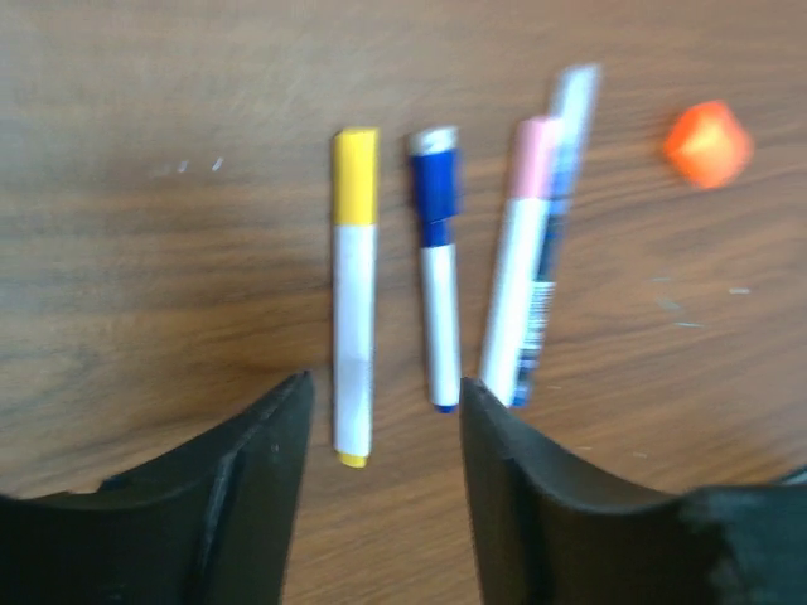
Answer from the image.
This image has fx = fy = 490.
A gripper sweeps horizontally across the image from the left edge to the right edge. Which does it pass first, the orange cap at (708,144) or the yellow cap at (354,170)?
the yellow cap
Would shoving the orange cap at (708,144) rightward bring it closer to the middle of the picture?
no
